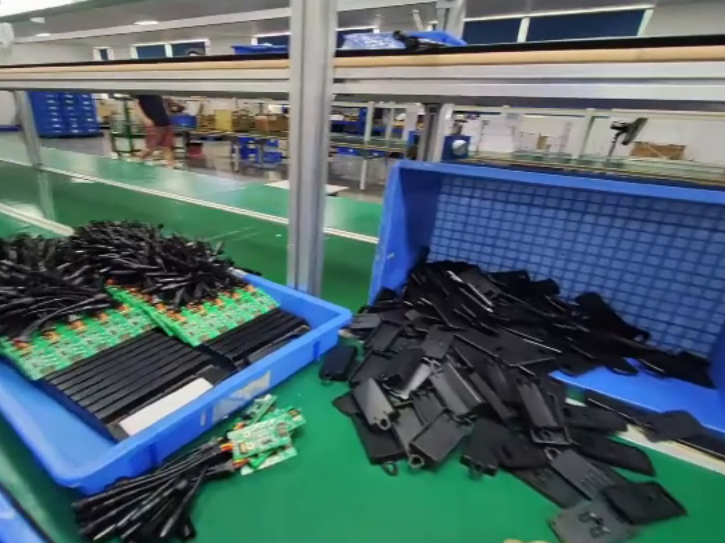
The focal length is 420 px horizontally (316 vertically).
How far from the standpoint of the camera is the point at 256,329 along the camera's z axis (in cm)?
62.0

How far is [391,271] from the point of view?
0.68m

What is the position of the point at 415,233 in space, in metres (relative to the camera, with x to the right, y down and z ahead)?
(0.089, -0.088, 0.712)

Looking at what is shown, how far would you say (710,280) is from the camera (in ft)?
2.01

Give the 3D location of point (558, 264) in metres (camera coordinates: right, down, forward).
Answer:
(0.313, -0.018, 0.699)

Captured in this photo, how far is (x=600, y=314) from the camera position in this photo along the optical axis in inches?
27.87

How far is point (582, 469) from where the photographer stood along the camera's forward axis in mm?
470

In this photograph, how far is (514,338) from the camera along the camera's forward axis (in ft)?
2.03

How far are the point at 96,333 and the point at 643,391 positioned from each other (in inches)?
27.90

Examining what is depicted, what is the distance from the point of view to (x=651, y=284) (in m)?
0.65

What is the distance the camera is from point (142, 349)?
0.56 m

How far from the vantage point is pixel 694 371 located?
62.7 centimetres

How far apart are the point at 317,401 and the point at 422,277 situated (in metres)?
0.30

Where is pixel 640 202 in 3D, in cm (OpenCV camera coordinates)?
(38.9, -13.1, 59.6)

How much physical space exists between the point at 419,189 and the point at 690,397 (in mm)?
496
